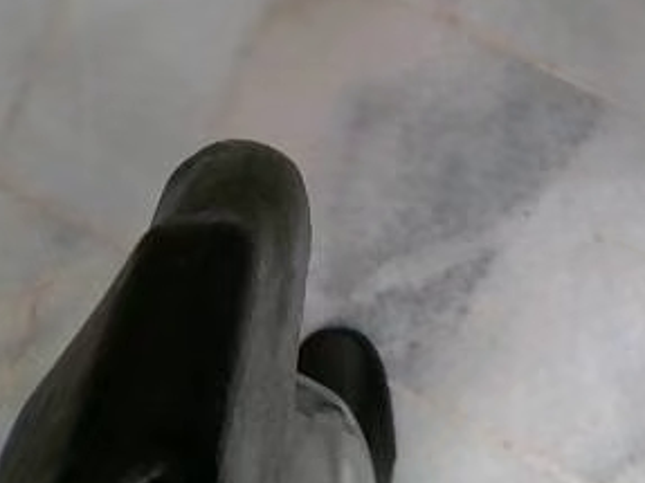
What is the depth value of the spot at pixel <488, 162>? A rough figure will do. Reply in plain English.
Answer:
The spot at pixel <488, 162> lies at roughly 25 in from the camera.
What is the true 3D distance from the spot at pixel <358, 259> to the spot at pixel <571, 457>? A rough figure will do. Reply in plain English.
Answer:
The segment joining the spot at pixel <358, 259> and the spot at pixel <571, 457> has a length of 8 in.
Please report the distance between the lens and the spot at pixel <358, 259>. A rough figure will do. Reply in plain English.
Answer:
The distance from the camera to the spot at pixel <358, 259> is 26 in.
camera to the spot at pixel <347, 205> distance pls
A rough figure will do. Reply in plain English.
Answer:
The z-distance from the camera to the spot at pixel <347, 205> is 26 in.
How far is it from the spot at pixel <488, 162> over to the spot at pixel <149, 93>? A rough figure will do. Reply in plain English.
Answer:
The distance from the spot at pixel <488, 162> to the spot at pixel <149, 93> is 10 in.
